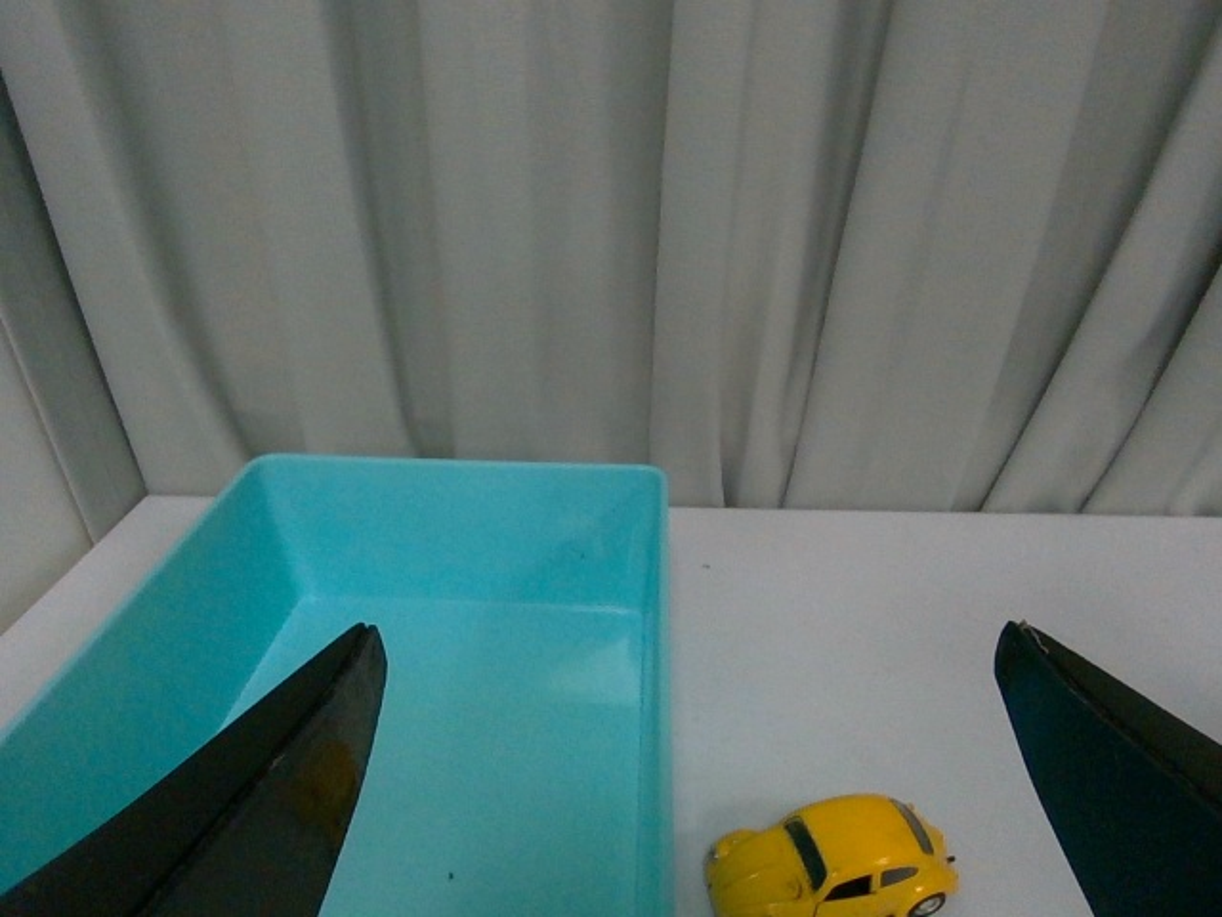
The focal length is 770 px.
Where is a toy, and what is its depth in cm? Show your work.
Pixel: (860, 854)
Edges: (707, 855), (951, 855)
Size in the image = 951 - 707 = 244 px
Physical size ≈ 10.1 cm
Distance from the camera = focal length * physical size / size in the image = 770 * 10.1 / 244 = 31.9 cm
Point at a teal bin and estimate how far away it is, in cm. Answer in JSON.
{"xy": [510, 581], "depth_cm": 47.6}
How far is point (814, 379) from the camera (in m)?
0.511
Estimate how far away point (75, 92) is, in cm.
41.2
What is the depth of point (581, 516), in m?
0.451
